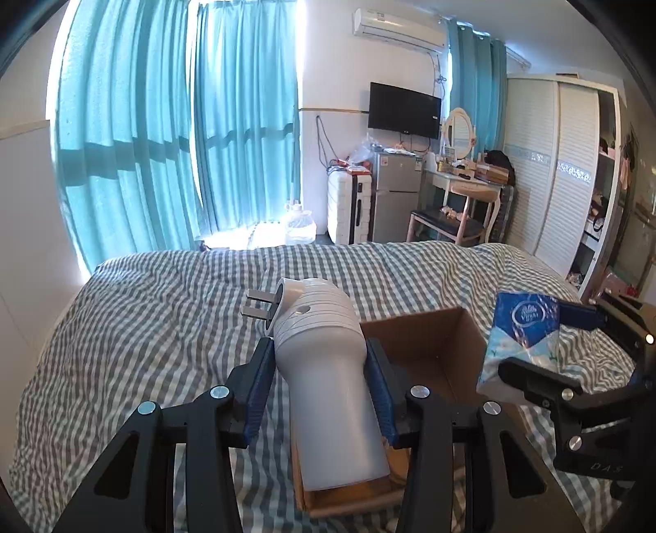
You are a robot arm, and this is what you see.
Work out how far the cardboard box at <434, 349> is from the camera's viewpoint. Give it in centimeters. It's 32.2 centimeters away.
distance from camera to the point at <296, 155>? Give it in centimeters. Somewhere near 200.7 centimeters.
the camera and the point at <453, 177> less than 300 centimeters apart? Yes.
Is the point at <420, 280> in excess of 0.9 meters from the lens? No.
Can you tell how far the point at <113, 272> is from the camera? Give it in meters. I'd estimate 0.515 meters.
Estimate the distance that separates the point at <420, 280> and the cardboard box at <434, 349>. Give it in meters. It's about 0.192 meters.
